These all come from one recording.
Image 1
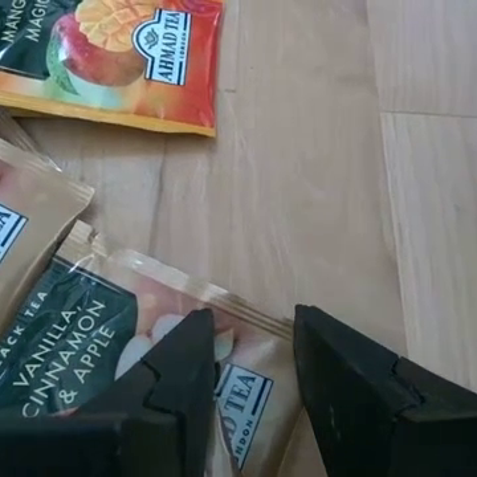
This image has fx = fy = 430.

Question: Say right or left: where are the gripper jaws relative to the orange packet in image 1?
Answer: Right

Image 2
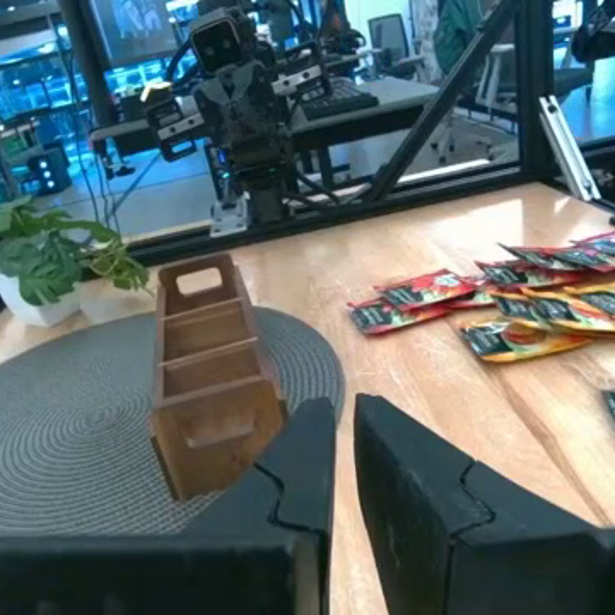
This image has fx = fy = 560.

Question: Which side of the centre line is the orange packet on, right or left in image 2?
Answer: Right

